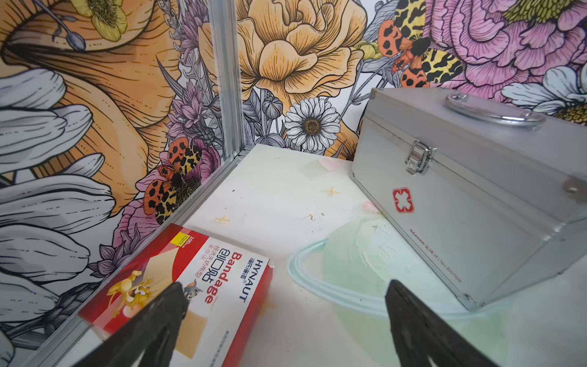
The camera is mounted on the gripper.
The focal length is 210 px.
From pixel (388, 114) to the box at (206, 279) it is 30 centimeters.
The depth of pixel (240, 254) minus the depth of pixel (402, 345) comes out to 13 centimeters.
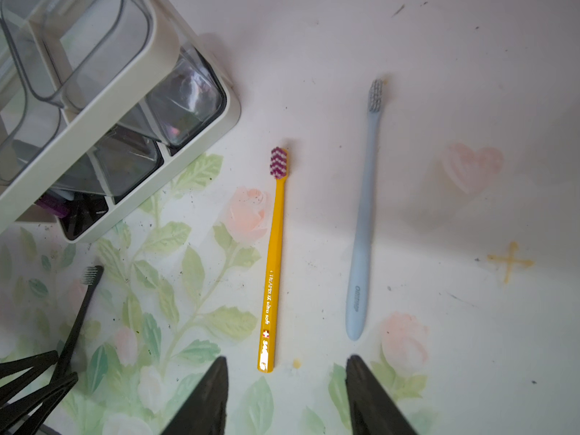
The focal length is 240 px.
From the yellow toothbrush at (272, 259) to pixel (191, 196) it is 10 centimeters.
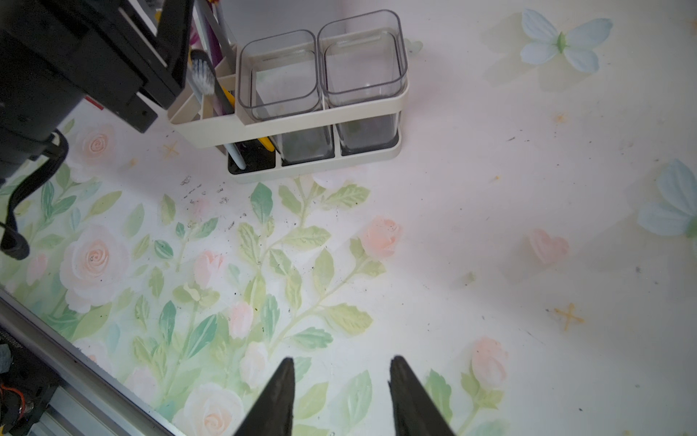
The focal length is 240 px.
From pixel (604, 178) to the toothbrush holder at (287, 126) it is 35 centimeters.
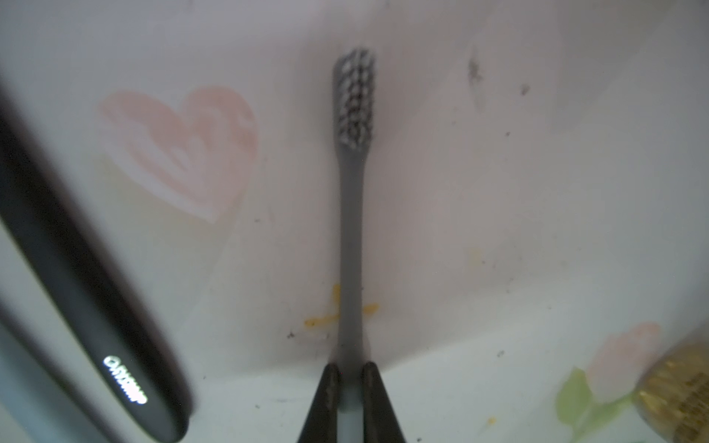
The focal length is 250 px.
From pixel (223, 151) to the grey toothbrush at (351, 231) it is 4 centimeters.
